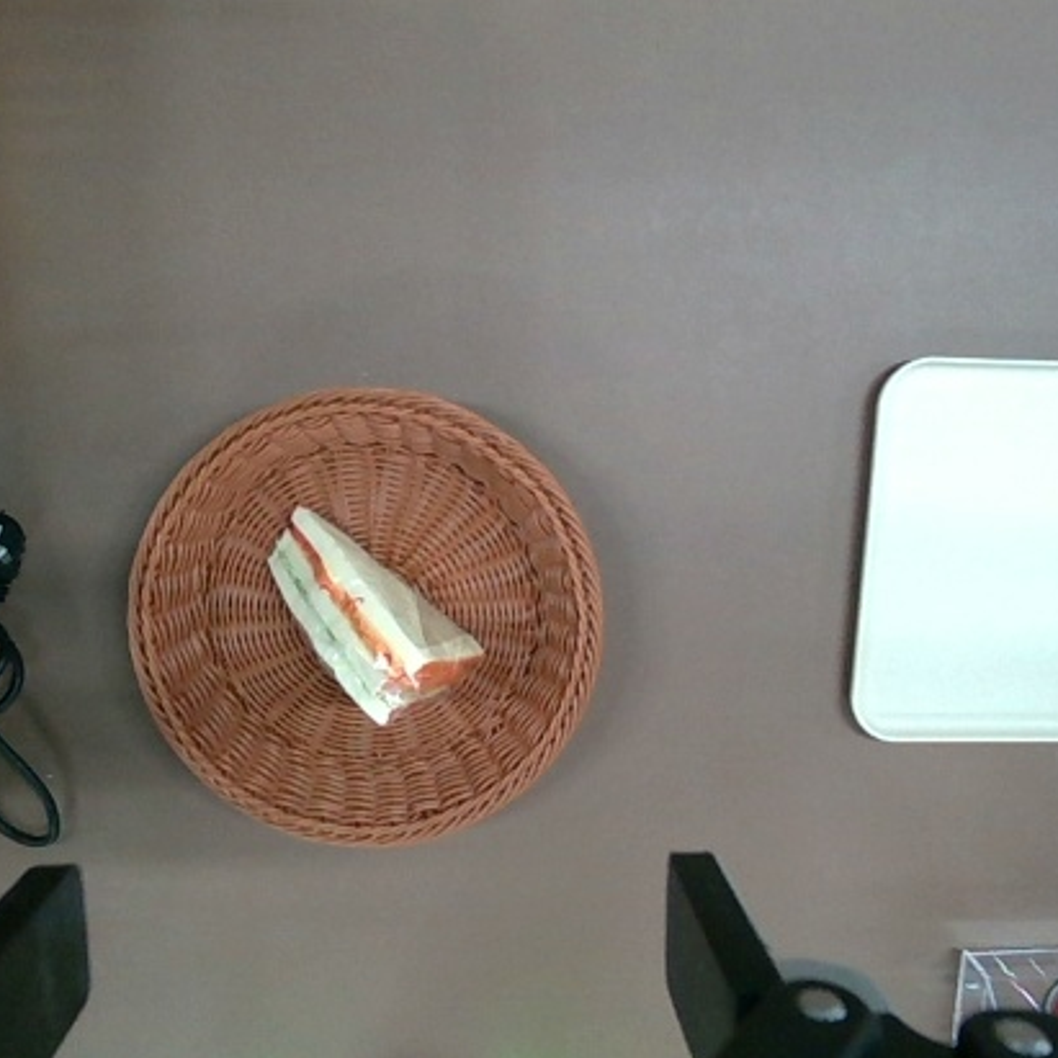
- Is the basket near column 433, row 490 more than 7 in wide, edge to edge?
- Yes.
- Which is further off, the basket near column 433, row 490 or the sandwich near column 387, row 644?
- The basket.
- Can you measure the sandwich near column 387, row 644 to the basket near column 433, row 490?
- 128 mm.
